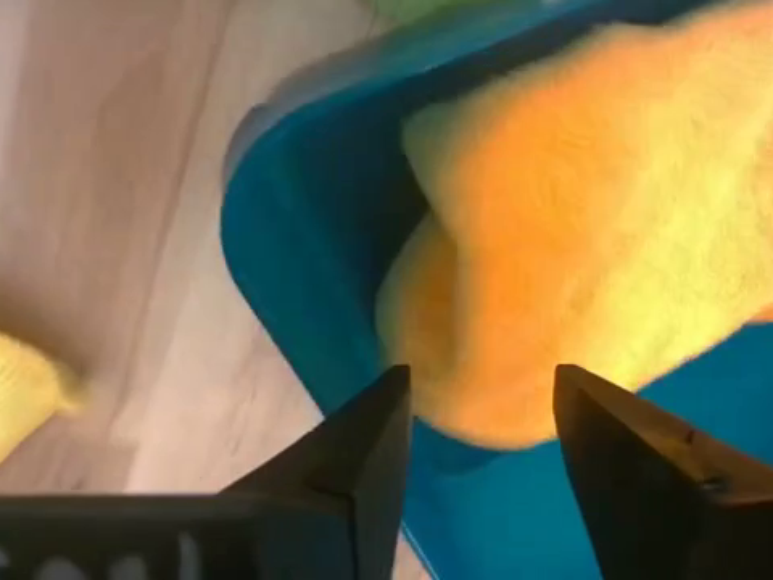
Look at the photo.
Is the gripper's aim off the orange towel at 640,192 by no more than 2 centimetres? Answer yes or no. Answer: no
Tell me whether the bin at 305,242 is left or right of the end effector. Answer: For the bin at 305,242, it's left.
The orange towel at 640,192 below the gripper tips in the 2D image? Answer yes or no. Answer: No.
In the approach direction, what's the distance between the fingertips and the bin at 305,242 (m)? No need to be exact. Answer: That'd be 0.04 metres.
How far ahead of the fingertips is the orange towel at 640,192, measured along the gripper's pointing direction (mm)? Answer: Roughly 25 millimetres ahead of the tips.
